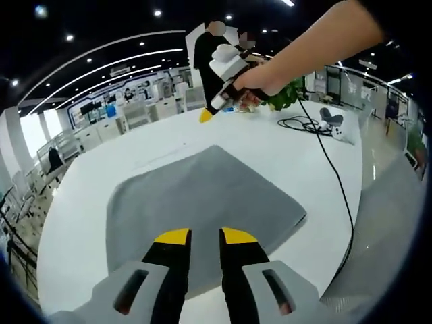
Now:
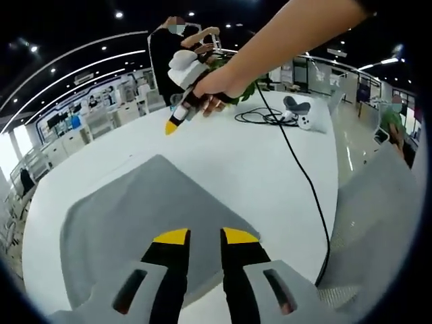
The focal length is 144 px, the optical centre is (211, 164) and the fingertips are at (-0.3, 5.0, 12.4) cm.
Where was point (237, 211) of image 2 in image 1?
[290, 197]
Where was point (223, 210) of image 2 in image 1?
[281, 196]
